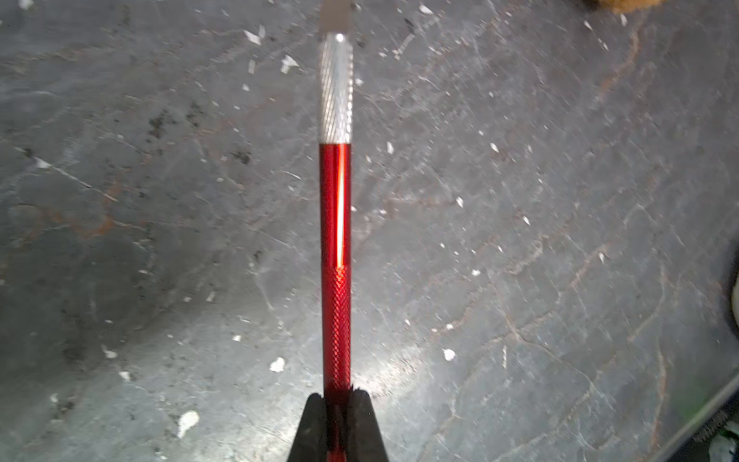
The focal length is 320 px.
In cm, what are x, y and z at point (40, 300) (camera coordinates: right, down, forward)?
(-15.8, 3.1, 14.1)

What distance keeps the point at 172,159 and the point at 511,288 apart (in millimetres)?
236

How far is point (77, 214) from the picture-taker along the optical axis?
5.87 inches

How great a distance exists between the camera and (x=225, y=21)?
0.609ft

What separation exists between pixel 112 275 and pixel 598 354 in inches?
13.29

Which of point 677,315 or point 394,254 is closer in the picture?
point 394,254

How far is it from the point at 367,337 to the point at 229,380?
8.2 cm

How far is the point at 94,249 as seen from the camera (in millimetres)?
151

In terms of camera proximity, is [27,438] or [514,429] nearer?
[27,438]

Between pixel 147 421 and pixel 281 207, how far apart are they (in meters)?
0.125

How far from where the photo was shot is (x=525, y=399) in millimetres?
243

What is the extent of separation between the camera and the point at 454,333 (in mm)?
225

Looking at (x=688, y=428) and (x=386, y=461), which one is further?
(x=688, y=428)

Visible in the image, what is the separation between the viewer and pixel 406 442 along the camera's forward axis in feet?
0.673

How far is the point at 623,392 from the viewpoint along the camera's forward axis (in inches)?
10.99

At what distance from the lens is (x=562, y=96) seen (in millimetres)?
284

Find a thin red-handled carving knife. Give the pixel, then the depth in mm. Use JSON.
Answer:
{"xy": [335, 257], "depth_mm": 81}

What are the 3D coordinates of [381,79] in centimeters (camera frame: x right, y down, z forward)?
(0.7, -9.6, 22.2)
